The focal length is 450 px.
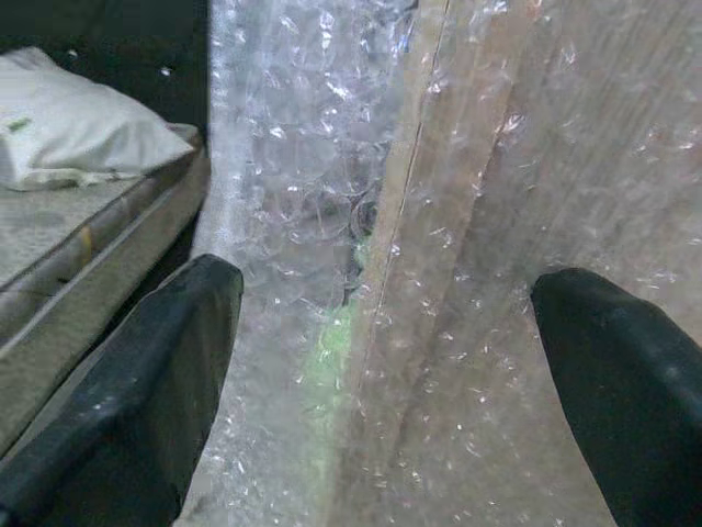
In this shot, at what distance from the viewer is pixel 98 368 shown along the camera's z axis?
0.197ft

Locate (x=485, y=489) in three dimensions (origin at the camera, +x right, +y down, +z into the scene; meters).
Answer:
(0.040, 0.068, 0.131)

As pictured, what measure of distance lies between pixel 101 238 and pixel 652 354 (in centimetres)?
95.5

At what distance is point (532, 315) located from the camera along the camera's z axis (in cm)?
10.5

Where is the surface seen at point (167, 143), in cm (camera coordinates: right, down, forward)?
(-42.1, -26.2, 102.9)

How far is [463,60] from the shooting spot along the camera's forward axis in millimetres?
81

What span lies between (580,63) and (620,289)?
0.04 m

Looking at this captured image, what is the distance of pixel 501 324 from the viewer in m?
0.11

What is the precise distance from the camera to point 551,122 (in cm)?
8.7

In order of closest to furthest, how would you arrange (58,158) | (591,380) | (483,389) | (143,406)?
(143,406), (591,380), (483,389), (58,158)

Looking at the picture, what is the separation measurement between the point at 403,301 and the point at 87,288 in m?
0.87

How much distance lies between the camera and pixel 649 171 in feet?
0.29

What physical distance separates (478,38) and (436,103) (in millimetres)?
13

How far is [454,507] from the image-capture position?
139 millimetres

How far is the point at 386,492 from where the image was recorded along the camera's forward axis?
13.9 cm

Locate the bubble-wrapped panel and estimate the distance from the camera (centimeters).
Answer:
(494,199), 9.4 centimeters

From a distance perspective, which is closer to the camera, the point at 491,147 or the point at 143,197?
the point at 491,147
